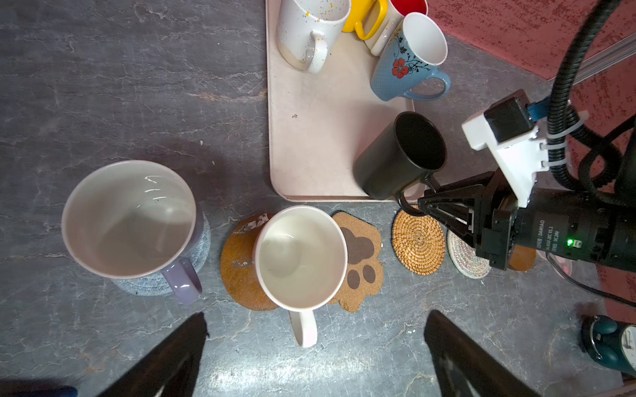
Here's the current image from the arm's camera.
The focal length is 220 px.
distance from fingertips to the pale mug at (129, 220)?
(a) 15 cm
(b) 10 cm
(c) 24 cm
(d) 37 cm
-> c
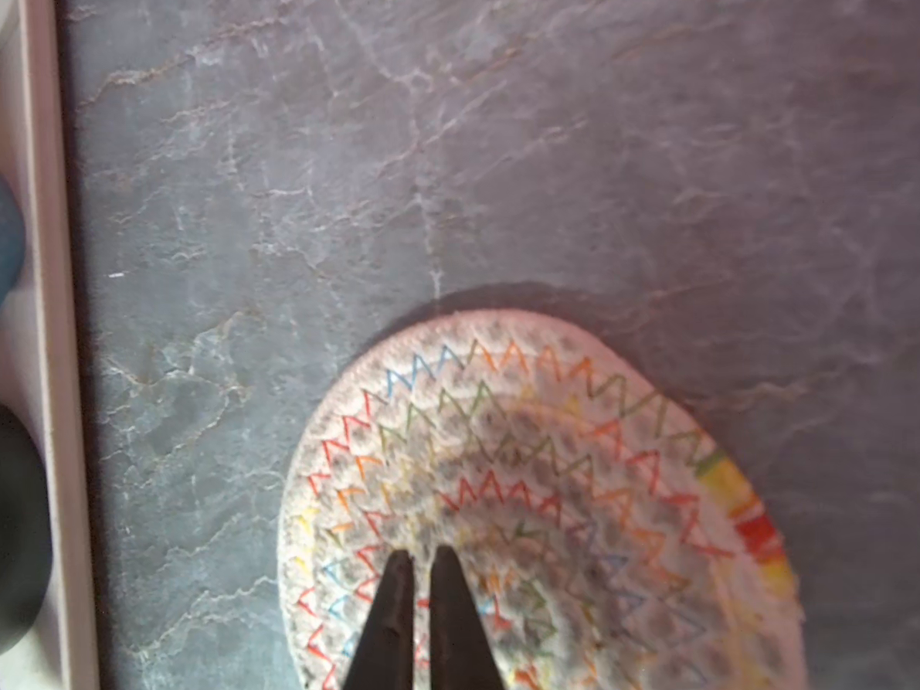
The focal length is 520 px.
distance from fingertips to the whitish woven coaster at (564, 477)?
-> 3 cm
